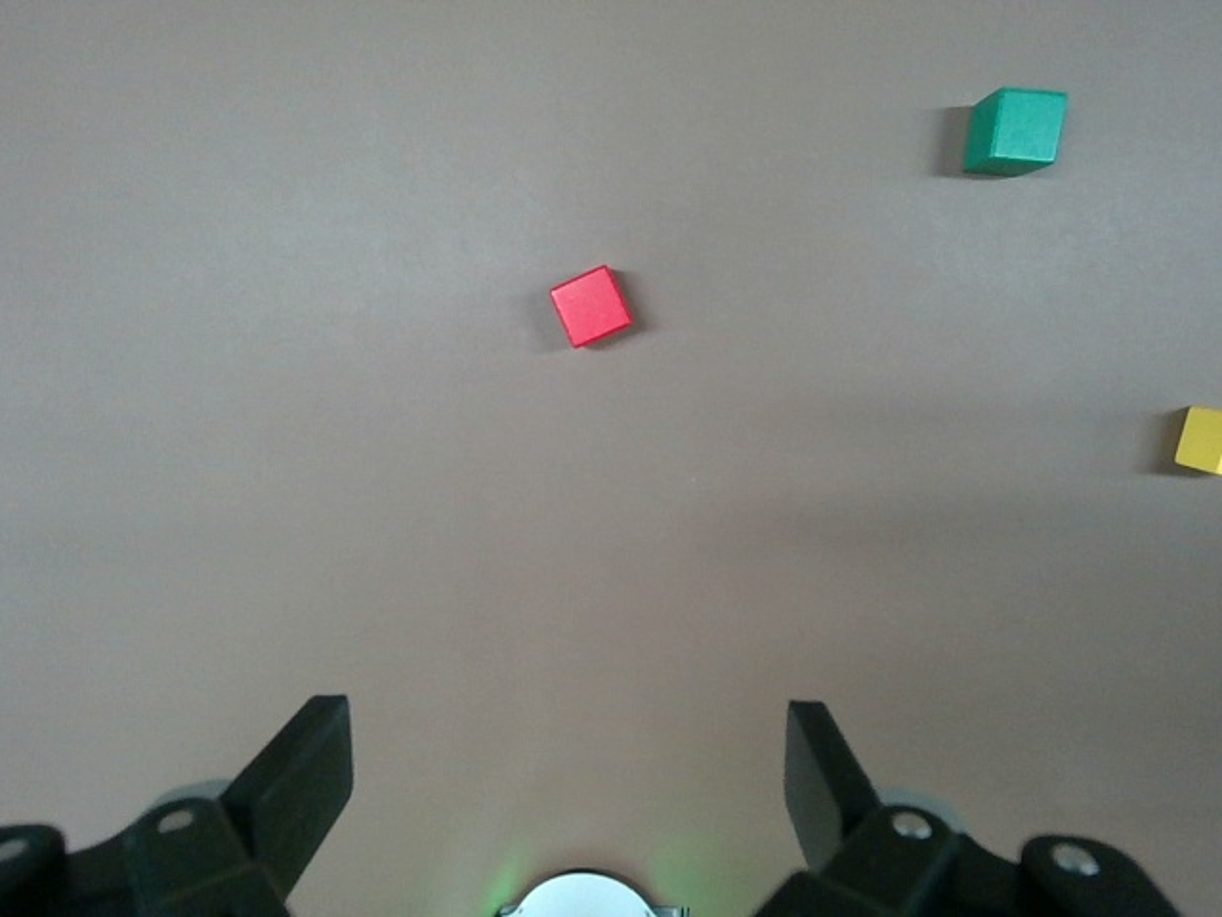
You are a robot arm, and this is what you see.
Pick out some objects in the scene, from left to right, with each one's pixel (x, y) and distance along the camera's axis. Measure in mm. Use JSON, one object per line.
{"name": "red cube", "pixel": [589, 306], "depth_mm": 566}
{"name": "teal cube", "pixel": [1012, 130], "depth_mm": 535}

